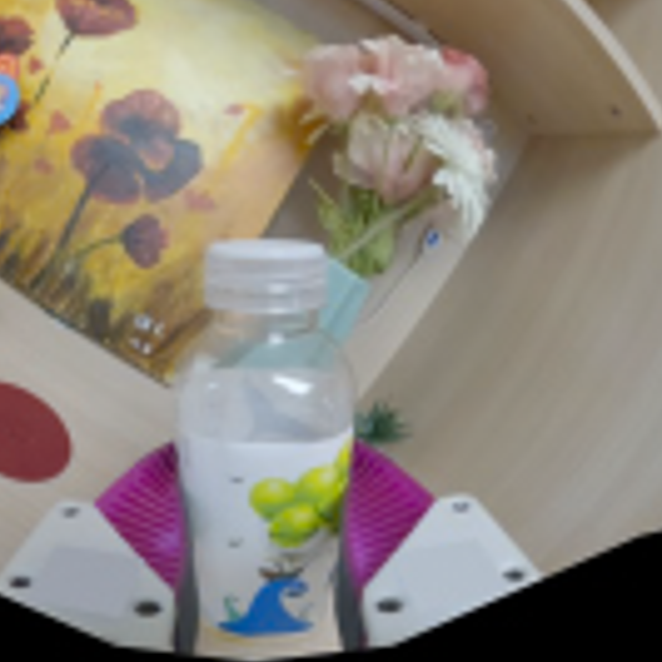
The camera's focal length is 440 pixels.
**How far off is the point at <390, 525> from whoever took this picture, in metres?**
about 0.105 m

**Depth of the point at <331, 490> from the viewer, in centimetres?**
about 12.0 cm

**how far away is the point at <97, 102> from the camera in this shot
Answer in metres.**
about 0.340 m

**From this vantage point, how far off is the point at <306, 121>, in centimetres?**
about 40.8 cm

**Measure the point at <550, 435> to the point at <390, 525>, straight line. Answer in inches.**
about 10.3 in

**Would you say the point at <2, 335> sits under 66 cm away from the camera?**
yep

